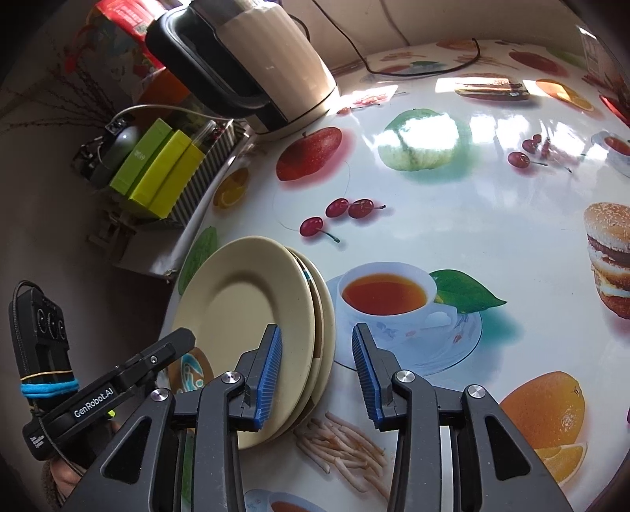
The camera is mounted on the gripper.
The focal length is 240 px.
From this vantage point, how far off is the top plate at pixel (244, 299)? Give it in cm.
Answer: About 16.4 cm from the camera.
which one is more distant the spot at (384, 260) or the spot at (373, 435)
Answer: The spot at (384, 260), I'd say.
The spot at (254, 65) and the spot at (132, 342): which of them is farther from the lens?
Answer: That would be the spot at (132, 342).
What's the camera's distance to the spot at (223, 334)? Give it in cm.
Answer: I'd say 16.3 cm.
Tell me the distance from the viewpoint to the spot at (149, 232). Give it in cm.
Answer: The depth is 47.7 cm.
How far away does the spot at (295, 349) sit from the point where this was shot? Give it in cm.
Answer: Approximately 11.5 cm.
